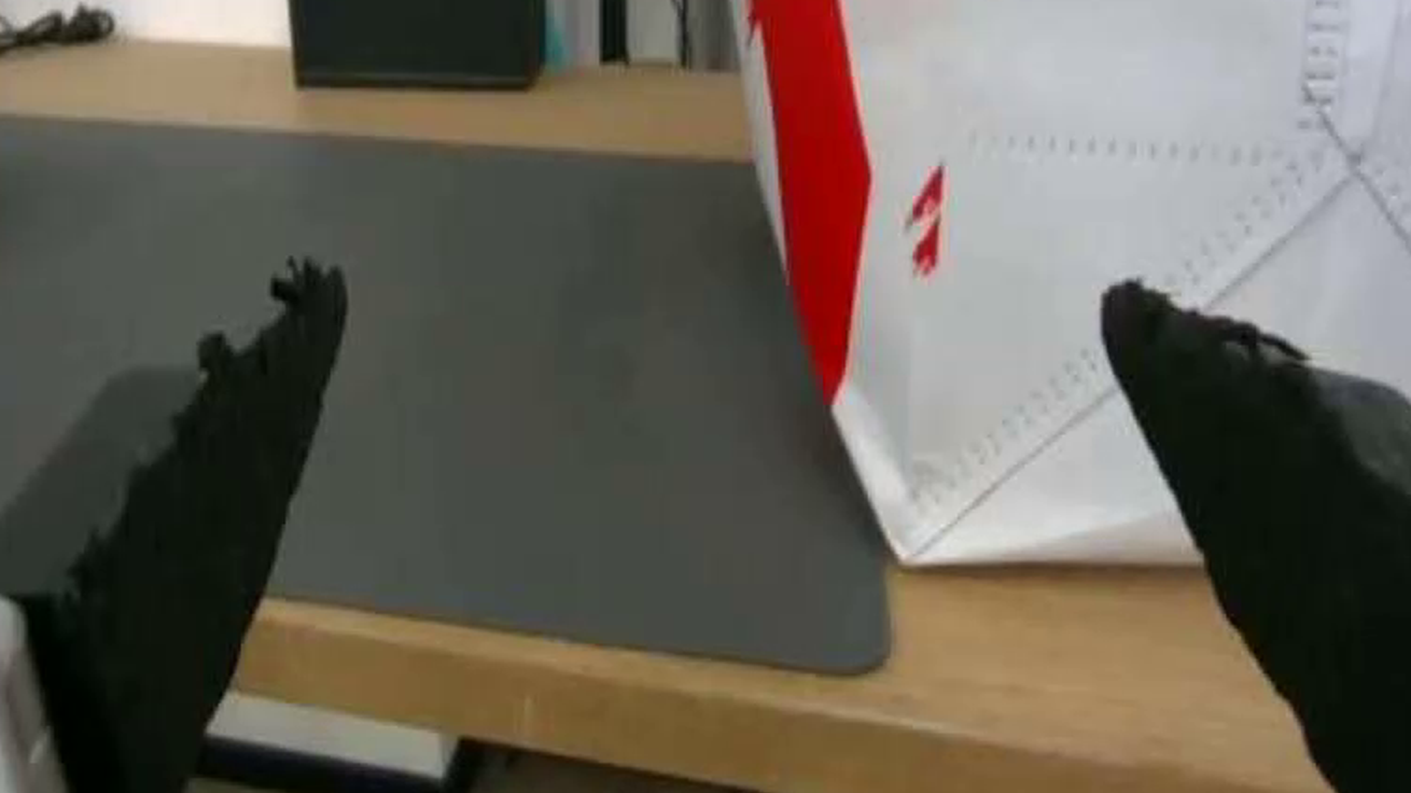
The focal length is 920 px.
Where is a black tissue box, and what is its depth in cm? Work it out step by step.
Pixel: (392, 4)
Edges: (290, 6), (544, 6)
Span in the image = 544 - 290 = 254 px
True span ~ 20.9 cm
Depth = focal length * true span / span in the image = 920 * 20.9 / 254 = 75.7 cm
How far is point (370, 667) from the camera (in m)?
0.233
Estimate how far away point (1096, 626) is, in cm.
22.9
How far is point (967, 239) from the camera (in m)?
0.235
